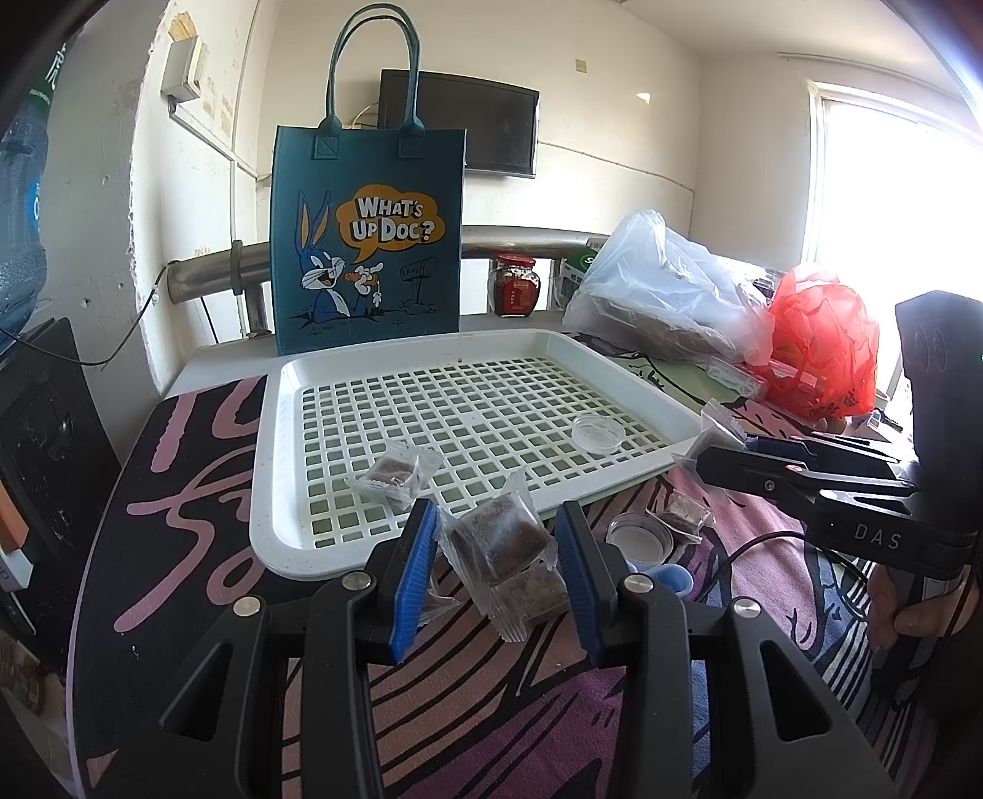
If this photo were cropped to just its left half, would most of the red bag seen at 817,373 survive the crop?
A. yes
B. no
B
Would the centre of the photo get closer to the red bag seen at 817,373 if the red bag seen at 817,373 were nudged slightly leftward?
A. yes
B. no
A
If the only one of the red-lidded jar seen at 513,281 and the wall-mounted television seen at 499,115 left unmoved is the one nearest the lens, is the wall-mounted television seen at 499,115 left unmoved?
A. yes
B. no
B
